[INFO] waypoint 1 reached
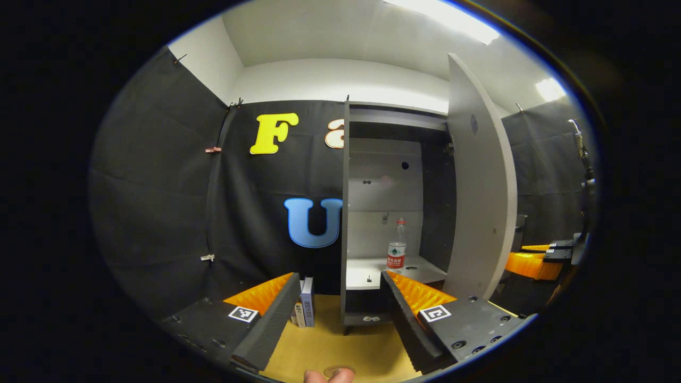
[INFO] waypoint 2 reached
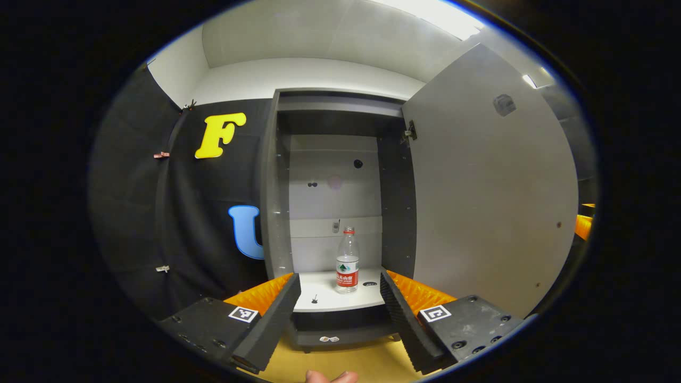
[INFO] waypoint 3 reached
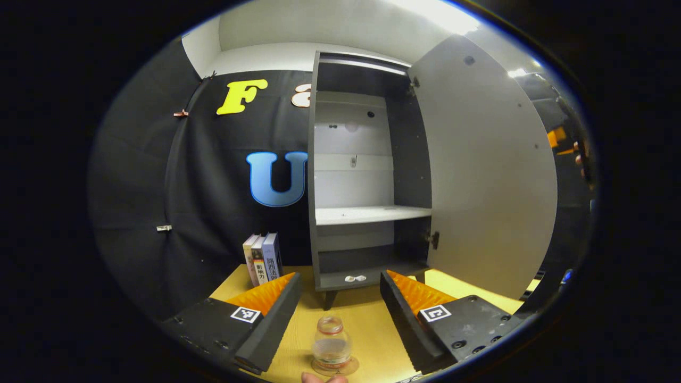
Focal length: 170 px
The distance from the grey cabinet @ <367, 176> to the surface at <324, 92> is forty-seven centimetres.
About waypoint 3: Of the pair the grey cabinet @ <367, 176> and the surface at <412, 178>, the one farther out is the grey cabinet @ <367, 176>.
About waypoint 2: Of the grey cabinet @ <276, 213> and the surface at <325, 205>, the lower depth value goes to the grey cabinet @ <276, 213>.
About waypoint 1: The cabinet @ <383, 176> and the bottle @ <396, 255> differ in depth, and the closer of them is the bottle.
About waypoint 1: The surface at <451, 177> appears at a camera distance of forty-seven centimetres.
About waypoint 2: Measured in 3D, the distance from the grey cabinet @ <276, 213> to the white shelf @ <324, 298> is twenty-nine centimetres.
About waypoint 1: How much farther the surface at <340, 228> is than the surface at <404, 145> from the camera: fifteen centimetres.
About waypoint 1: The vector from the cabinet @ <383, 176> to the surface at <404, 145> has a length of twenty centimetres.
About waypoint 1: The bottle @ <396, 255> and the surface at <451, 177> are thirty-five centimetres apart.
